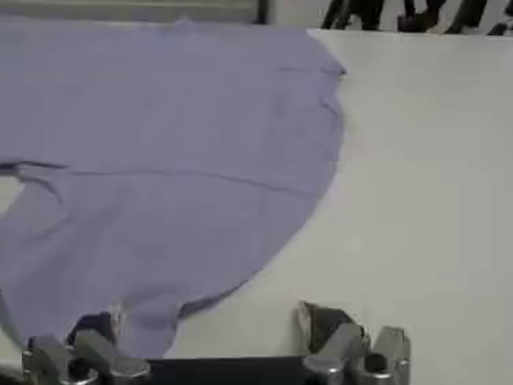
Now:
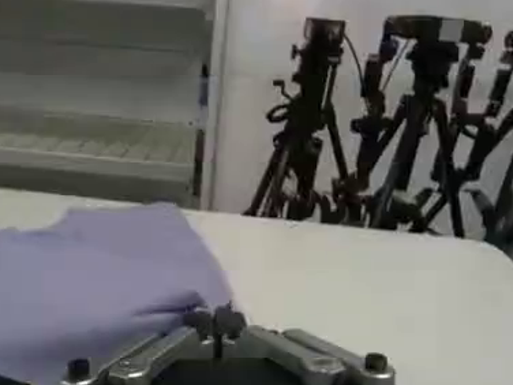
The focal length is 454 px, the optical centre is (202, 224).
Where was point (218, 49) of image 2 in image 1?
out of view
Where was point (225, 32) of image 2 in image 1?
out of view
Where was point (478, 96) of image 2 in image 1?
out of view
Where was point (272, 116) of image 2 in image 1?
out of view
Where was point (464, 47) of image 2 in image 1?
out of view
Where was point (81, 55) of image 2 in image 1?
out of view
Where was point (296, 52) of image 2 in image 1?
out of view
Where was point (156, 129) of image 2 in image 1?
out of view
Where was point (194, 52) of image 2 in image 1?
out of view
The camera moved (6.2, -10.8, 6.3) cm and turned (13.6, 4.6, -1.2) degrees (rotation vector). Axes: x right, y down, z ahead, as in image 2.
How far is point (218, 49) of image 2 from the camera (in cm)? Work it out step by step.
In image 1: out of view, so can't triangulate
Estimated depth ≈ 122.6 cm
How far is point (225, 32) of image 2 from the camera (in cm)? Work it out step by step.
In image 1: out of view, so can't triangulate
Estimated depth ≈ 123.3 cm
